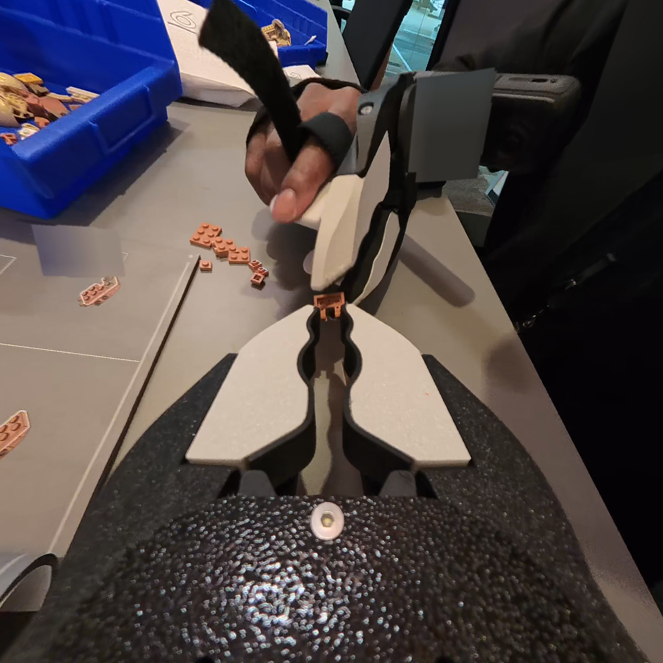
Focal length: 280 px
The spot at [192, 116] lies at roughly 32.0 centimeters from the camera.
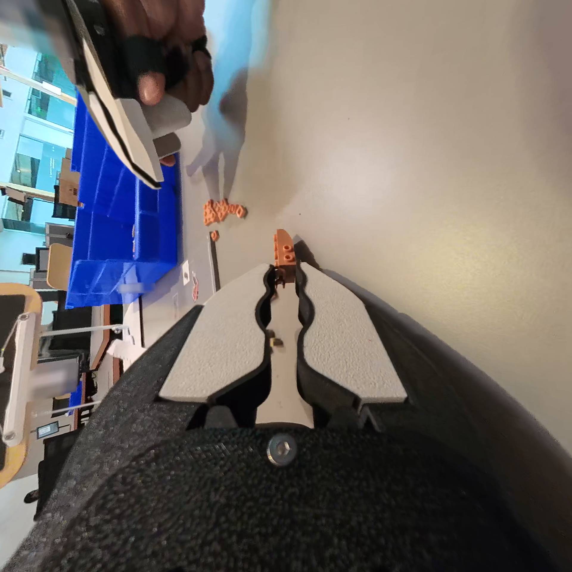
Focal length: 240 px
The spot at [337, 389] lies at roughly 6.5 centimeters from the camera.
